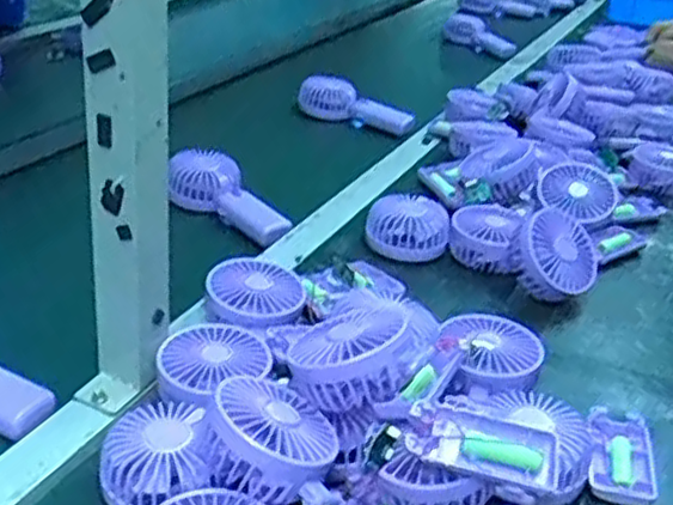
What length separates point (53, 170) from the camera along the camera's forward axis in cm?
77.3

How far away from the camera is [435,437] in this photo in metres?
0.53

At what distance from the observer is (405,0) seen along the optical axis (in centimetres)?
213.2

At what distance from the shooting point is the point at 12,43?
4.787ft

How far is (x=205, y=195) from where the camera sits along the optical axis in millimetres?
974

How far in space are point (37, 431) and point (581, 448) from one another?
394 mm

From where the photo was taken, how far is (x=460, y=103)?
1267 millimetres

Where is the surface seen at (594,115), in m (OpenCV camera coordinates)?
(0.367, -0.195, 1.200)

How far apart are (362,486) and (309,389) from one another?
0.08 meters

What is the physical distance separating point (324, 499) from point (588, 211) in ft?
1.85

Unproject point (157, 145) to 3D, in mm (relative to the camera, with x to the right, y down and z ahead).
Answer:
(-124, -74, 580)

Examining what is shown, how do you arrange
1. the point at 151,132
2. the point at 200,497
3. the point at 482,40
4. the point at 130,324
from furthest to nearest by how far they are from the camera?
the point at 482,40 → the point at 130,324 → the point at 151,132 → the point at 200,497

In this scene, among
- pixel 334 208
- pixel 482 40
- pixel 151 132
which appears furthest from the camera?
pixel 482 40

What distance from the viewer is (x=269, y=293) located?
73.8cm

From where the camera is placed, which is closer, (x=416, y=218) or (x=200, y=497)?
(x=200, y=497)

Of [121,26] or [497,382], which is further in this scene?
[497,382]

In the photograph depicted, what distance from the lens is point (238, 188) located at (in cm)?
98.6

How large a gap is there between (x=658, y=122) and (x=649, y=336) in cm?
59.1

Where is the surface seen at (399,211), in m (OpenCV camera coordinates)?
(0.067, -0.044, 0.896)

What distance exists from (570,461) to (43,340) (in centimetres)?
45.8

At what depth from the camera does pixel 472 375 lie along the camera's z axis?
656mm

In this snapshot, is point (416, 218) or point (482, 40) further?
point (482, 40)

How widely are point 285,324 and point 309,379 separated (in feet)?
0.47
